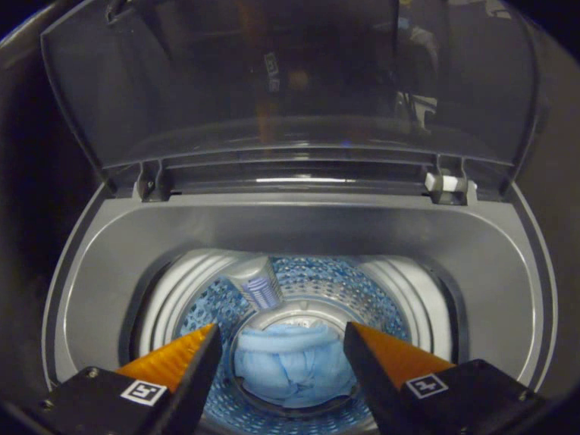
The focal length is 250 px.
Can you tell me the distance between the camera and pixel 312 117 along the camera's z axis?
129mm

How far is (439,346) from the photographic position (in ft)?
0.436

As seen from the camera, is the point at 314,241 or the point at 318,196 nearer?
the point at 318,196

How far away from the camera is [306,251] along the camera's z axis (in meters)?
0.172

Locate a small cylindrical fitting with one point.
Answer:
(255, 283)

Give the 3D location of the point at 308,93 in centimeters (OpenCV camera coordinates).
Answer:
(1.0, -7.7, 11.9)

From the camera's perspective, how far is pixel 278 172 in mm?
156

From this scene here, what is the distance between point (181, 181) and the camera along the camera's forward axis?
6.75 inches

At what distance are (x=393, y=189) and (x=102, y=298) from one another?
9.34 inches

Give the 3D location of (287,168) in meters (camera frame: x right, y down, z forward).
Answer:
(-0.001, -0.035, 0.154)

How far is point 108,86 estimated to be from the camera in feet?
0.374

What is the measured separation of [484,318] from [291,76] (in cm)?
20.5

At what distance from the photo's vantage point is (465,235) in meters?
0.132

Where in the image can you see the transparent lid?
(286, 65)

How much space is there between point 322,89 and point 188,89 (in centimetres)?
7.8

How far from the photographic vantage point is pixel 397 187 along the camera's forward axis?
14.3 cm

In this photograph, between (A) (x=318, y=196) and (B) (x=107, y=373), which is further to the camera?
(A) (x=318, y=196)

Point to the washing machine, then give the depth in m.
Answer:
(111, 255), 0.163 m
